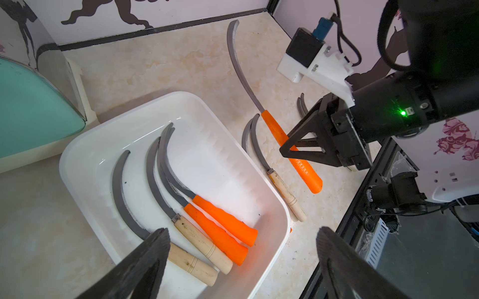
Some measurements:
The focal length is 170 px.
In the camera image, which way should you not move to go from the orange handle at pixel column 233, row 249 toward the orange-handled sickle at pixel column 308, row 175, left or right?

left

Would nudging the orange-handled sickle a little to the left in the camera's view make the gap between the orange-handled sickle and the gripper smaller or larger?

smaller

